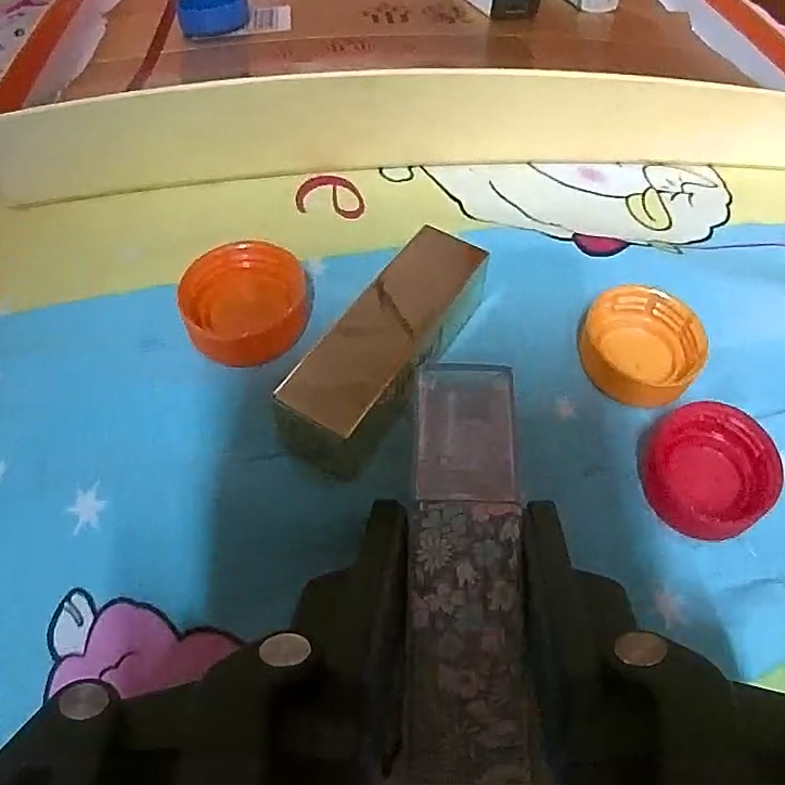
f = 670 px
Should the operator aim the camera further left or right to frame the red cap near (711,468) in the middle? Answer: right
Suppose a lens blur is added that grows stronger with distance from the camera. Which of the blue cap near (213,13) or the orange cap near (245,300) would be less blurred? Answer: the orange cap
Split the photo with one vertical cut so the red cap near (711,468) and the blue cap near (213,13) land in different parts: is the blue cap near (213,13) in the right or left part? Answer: left
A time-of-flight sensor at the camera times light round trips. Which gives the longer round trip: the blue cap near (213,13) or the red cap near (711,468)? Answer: the blue cap
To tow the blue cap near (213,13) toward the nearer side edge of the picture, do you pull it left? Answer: yes
